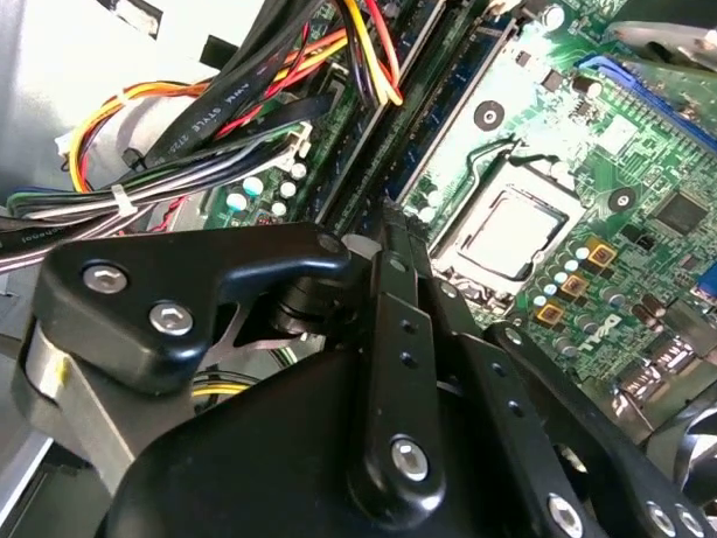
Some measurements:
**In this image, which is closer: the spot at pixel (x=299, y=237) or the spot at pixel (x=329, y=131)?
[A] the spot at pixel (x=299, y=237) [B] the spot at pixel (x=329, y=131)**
A

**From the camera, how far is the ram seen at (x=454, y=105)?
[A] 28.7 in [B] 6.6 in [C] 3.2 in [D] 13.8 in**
B

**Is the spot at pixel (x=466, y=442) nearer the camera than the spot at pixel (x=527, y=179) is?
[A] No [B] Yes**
B

